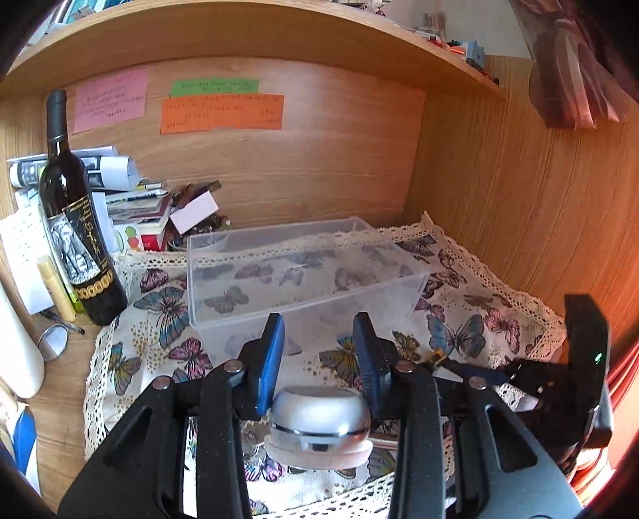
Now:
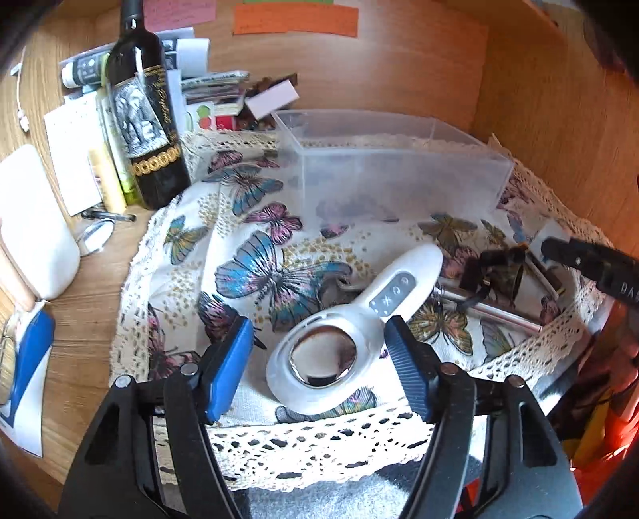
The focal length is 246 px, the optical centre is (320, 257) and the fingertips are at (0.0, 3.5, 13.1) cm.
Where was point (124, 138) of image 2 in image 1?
[64, 266]
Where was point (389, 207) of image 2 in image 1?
[294, 337]
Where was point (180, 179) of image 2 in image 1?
[116, 297]
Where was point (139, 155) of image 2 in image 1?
[78, 283]
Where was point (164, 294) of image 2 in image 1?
[115, 422]
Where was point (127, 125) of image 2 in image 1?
[64, 257]
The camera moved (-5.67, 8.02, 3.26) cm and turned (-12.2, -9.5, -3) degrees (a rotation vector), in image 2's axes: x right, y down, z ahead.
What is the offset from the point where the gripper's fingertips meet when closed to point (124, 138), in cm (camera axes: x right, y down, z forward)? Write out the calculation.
Same point in image 1: (64, 266)
Lens distortion: too large to triangulate
Depth ~ 17.0 cm
Right of the camera ~ -20.2 cm
Down from the camera ~ -12.3 cm
Offset = (right, down, depth) - fingertips = (-20.2, -12.3, 17.0) - (0.0, 3.5, 13.1) = (-20.2, -15.8, 3.9) cm
Would closing now pinch that exact spot? no
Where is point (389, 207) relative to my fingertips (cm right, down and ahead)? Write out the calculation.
Same point in image 1: (294, 337)
Lens distortion: too large to triangulate
Depth ~ 21.3 cm
Right of the camera ~ 6.3 cm
Down from the camera ~ -4.6 cm
Offset = (right, down, depth) - fingertips = (6.3, -4.6, 21.3) - (0.0, 3.5, 13.1) = (6.3, -8.1, 8.2) cm
Would closing now pinch that exact spot? no
